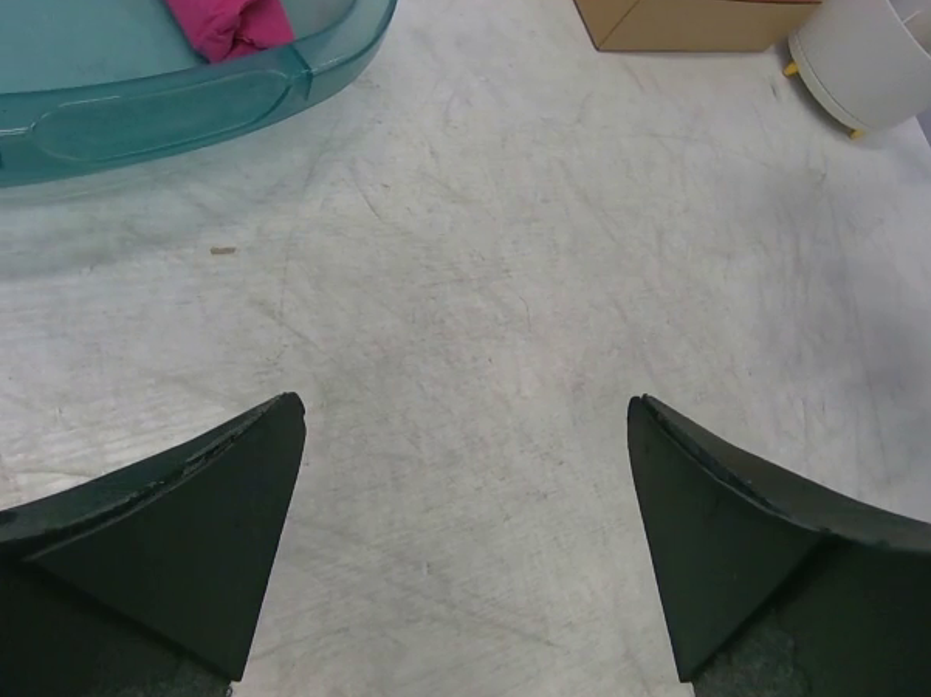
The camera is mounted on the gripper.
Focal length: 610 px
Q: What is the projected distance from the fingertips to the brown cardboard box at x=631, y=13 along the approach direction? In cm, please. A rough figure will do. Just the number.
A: 35
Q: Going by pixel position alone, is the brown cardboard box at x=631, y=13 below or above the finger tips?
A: above
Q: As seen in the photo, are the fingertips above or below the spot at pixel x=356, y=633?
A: above
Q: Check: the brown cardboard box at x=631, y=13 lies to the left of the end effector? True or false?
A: false
